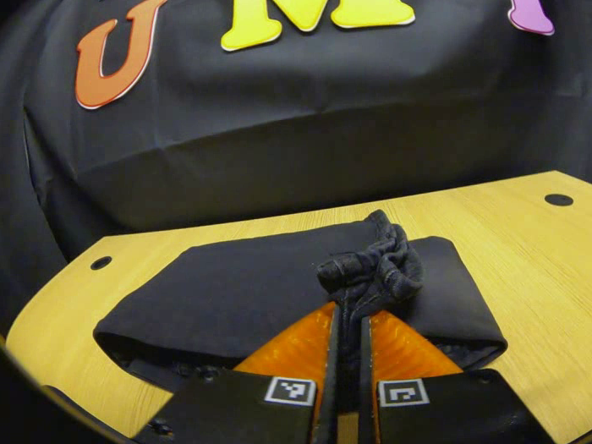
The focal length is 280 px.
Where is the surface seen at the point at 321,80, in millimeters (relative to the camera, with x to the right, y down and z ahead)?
(28, -241, 358)

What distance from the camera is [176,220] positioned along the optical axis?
0.516m

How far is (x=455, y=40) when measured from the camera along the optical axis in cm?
28.8

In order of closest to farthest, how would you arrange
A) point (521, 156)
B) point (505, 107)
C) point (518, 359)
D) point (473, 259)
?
point (518, 359) → point (473, 259) → point (505, 107) → point (521, 156)

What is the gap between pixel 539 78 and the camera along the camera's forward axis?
11.17 inches

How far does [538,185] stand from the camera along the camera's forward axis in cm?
33.4

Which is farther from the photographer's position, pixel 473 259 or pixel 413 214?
pixel 413 214

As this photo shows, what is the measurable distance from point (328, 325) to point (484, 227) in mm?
273

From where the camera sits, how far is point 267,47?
13.76 inches

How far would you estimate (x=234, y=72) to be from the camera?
37.4 cm

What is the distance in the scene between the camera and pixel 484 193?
0.369 metres

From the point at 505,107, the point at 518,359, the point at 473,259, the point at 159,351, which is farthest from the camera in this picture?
the point at 505,107

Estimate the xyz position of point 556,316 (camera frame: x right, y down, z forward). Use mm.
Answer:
(188, 92, 122)

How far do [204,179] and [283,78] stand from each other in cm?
23.8

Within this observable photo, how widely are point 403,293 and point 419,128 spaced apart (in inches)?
14.11

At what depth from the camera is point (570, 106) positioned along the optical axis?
0.292m

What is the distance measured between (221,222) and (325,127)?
272 millimetres

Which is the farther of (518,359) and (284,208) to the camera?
(284,208)

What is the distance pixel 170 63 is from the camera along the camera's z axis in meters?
0.384

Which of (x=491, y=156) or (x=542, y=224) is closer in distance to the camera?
(x=542, y=224)

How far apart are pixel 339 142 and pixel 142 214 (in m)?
0.439

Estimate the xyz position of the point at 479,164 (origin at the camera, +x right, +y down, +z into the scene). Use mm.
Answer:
(330, -117, 397)

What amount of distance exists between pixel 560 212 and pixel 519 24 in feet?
1.354
